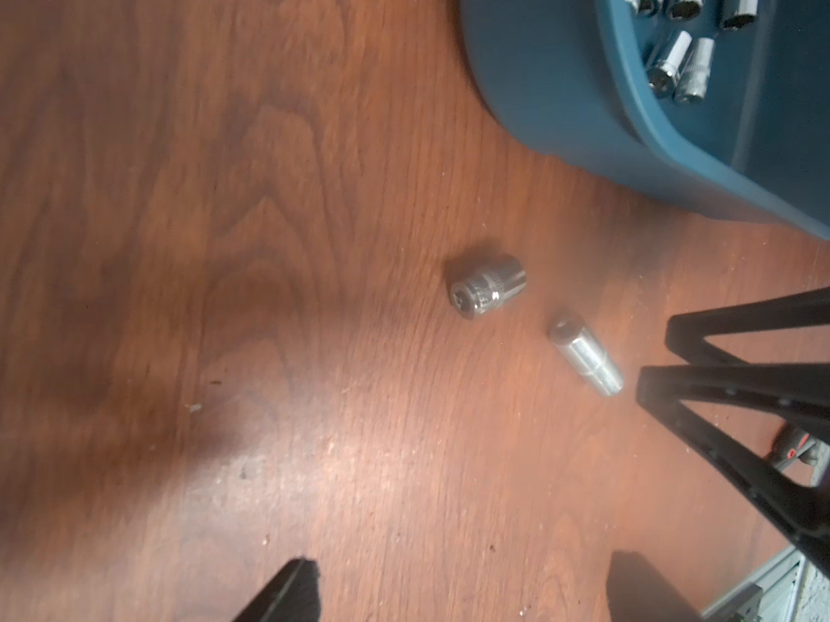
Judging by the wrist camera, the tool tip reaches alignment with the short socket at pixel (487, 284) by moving up.
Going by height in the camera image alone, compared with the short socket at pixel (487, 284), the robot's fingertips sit lower.
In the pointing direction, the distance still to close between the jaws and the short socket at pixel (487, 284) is 3.0 inches.
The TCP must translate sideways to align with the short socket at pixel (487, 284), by 0.2 inches right.
